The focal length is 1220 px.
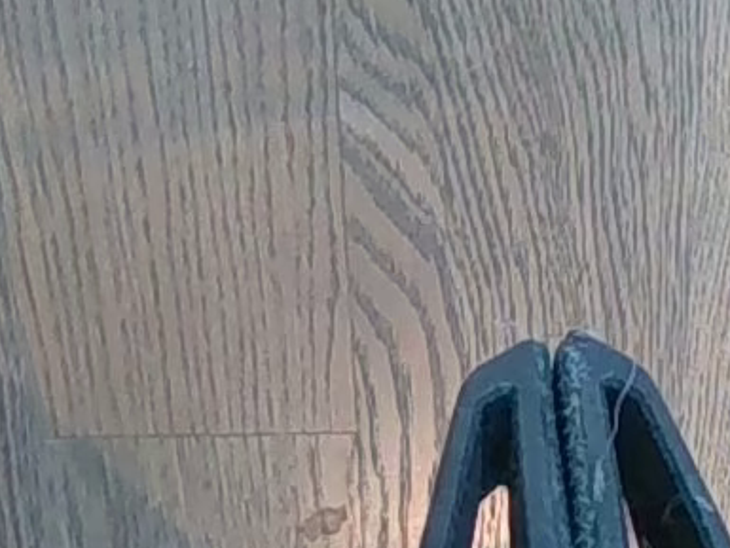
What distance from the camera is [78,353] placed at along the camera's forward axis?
46.9 centimetres

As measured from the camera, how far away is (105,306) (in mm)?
462

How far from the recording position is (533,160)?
43.1cm

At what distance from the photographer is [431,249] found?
444mm

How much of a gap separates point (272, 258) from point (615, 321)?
0.417 feet

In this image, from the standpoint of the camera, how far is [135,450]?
0.479m

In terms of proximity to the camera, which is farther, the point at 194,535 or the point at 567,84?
the point at 194,535

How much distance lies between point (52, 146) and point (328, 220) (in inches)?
3.93

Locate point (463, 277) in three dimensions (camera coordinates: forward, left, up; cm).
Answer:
(44.6, -3.6, -0.2)

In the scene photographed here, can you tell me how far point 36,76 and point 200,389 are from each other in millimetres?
124

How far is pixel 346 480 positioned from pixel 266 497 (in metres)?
0.033

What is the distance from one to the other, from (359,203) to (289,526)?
5.26 inches

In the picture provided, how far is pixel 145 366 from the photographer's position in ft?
1.535

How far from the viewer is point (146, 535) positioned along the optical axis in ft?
1.603

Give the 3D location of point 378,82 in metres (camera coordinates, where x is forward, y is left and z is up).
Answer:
(0.429, -0.005, 0.064)

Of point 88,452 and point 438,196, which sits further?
point 88,452

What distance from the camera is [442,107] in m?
0.430

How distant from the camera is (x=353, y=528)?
0.479 m

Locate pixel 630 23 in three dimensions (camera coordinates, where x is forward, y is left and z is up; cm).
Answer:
(41.6, -8.9, 8.2)

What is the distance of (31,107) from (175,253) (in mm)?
69
